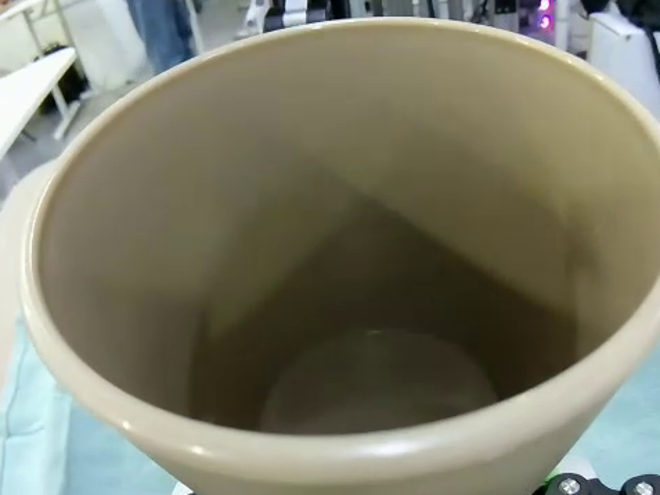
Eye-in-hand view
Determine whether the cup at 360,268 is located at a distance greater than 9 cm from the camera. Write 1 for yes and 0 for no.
1
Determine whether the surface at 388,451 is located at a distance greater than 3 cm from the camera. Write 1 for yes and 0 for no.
1
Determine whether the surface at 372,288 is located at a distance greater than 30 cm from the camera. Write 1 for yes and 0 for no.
0
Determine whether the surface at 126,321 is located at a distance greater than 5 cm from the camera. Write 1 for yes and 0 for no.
1
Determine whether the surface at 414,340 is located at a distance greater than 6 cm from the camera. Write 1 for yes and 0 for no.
1
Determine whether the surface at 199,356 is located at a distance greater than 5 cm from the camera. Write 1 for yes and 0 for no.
1
